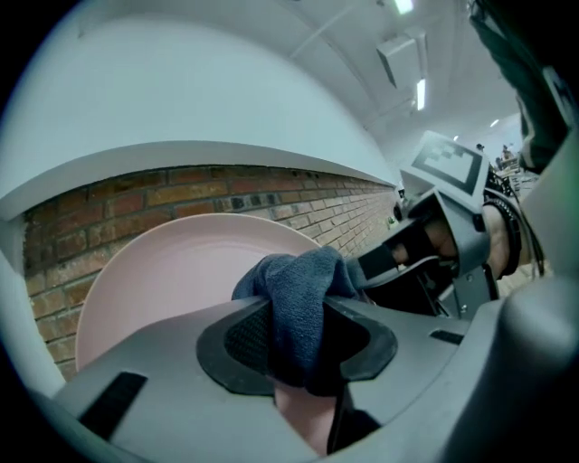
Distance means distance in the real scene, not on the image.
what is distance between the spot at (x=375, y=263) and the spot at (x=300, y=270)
~58 mm

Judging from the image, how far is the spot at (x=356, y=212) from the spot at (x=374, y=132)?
~3337 mm

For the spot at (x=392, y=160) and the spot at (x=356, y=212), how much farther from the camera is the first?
~2090 mm

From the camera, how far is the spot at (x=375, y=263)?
~93 mm

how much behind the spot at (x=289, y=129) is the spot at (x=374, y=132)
~2274 mm

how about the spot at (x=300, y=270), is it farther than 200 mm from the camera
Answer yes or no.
no

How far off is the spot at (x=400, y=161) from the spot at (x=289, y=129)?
~4266 mm

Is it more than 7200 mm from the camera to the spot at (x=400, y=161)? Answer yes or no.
no

